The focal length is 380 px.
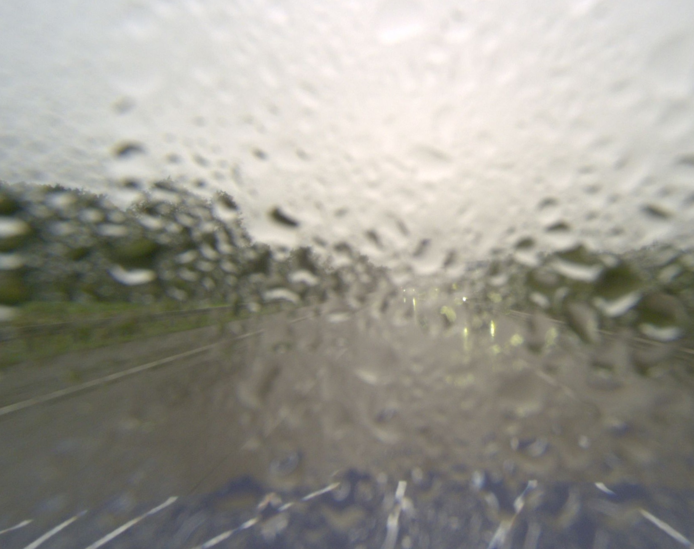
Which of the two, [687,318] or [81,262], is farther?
[81,262]

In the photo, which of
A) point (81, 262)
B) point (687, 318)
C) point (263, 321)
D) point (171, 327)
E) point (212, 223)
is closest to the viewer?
point (687, 318)

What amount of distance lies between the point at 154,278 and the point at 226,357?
2418 inches

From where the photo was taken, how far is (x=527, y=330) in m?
12.1

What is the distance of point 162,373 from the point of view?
8.45m

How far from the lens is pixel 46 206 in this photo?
64.2 meters

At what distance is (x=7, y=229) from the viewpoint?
68.1 m

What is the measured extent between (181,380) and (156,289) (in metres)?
75.3

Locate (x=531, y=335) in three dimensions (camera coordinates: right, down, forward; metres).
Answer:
(5.74, 1.88, 11.03)

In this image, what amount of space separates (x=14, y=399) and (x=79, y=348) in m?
5.78

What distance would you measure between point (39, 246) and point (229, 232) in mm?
33604

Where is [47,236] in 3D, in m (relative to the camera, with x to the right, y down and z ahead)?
(-41.67, -5.15, 62.36)

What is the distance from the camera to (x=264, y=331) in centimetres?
1580

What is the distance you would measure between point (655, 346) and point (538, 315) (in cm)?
931

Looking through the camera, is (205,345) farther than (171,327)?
No

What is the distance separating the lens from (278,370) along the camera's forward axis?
322 inches

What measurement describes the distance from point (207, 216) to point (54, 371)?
5018cm

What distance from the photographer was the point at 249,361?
9.41 metres

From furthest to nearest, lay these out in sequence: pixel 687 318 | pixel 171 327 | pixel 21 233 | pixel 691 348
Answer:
pixel 21 233 → pixel 171 327 → pixel 687 318 → pixel 691 348

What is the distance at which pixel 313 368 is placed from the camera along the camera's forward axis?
26.8 ft

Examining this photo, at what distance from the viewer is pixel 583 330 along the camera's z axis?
11.4 meters

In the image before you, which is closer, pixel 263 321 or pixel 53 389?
pixel 53 389

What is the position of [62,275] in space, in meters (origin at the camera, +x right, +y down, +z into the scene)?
(-42.76, 0.34, 66.68)
